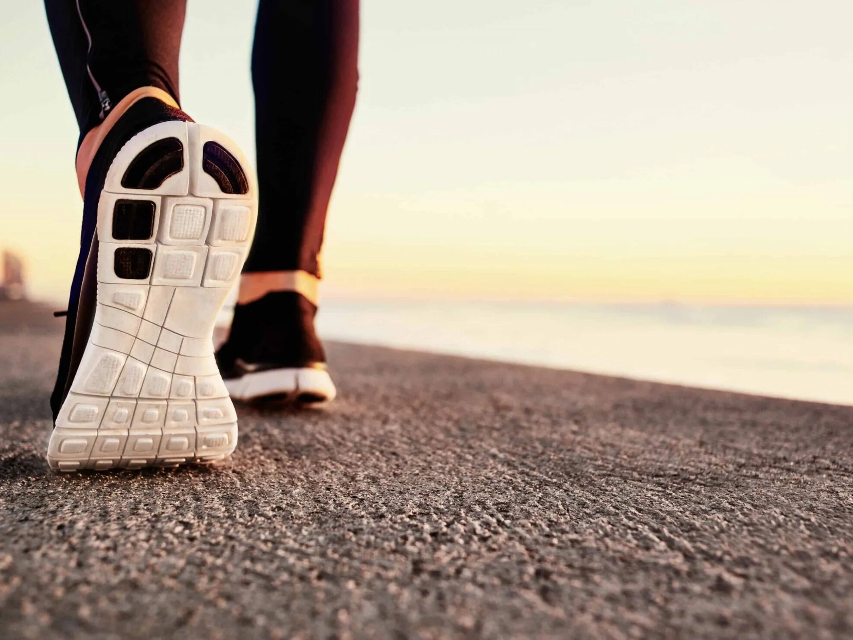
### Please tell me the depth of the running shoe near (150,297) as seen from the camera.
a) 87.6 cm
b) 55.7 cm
b

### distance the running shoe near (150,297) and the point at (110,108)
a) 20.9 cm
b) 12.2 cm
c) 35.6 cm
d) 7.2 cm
b

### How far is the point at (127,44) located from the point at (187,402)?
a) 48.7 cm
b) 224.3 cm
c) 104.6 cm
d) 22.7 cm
d

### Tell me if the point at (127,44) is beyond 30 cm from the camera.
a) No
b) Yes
b

